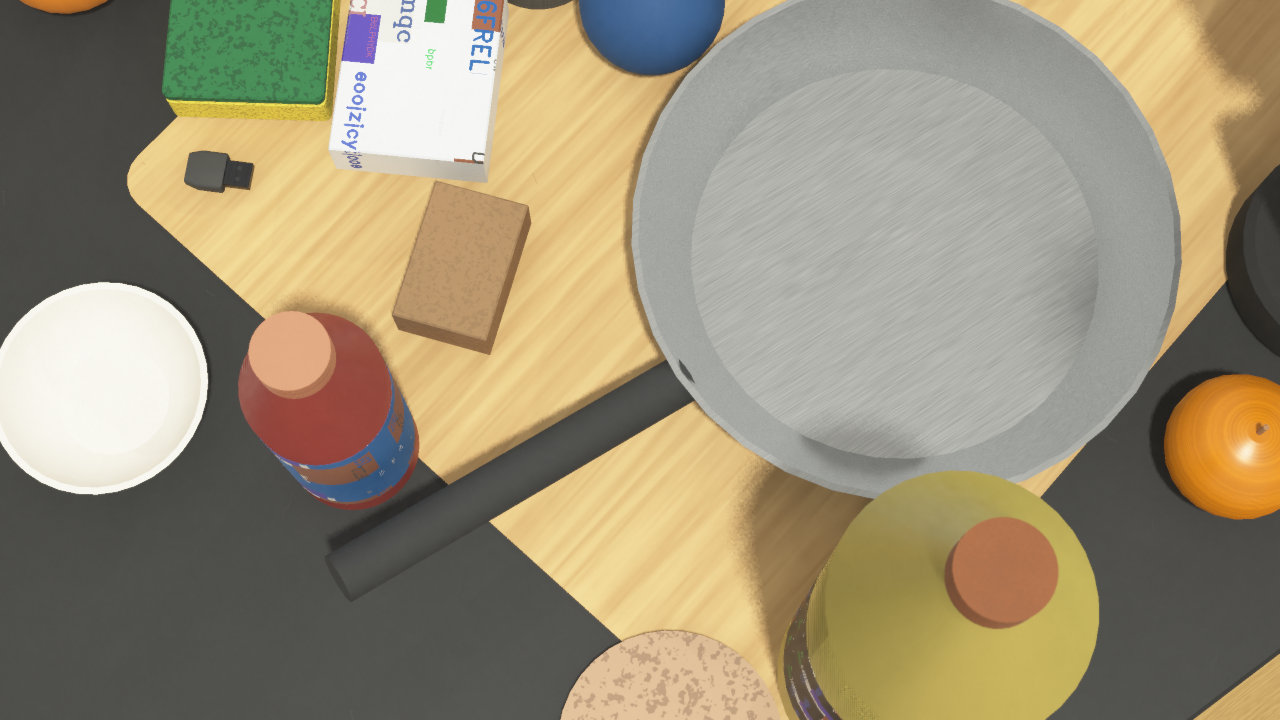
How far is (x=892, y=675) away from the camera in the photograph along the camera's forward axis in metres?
0.61

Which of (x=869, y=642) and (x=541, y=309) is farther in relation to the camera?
(x=541, y=309)

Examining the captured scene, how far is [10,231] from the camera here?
0.91 meters

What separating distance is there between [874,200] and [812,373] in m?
0.09

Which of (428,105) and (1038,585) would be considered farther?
(428,105)

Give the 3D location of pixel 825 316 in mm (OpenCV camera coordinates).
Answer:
(84, -20, 897)

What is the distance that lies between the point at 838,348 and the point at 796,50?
139mm

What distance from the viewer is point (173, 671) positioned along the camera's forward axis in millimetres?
863

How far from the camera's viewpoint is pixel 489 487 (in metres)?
0.82

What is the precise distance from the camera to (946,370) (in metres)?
0.89

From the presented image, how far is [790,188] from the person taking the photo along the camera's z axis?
2.994 feet

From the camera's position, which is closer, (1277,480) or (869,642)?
(869,642)

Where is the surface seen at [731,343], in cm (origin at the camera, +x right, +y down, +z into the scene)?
(4.1, -0.7, 89.4)

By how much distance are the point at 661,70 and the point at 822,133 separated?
0.270ft

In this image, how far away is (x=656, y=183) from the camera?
879 mm

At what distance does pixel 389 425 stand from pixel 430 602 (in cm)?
11.0

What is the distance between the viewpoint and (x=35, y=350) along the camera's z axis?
2.891 feet

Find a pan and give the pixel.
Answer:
(872, 261)
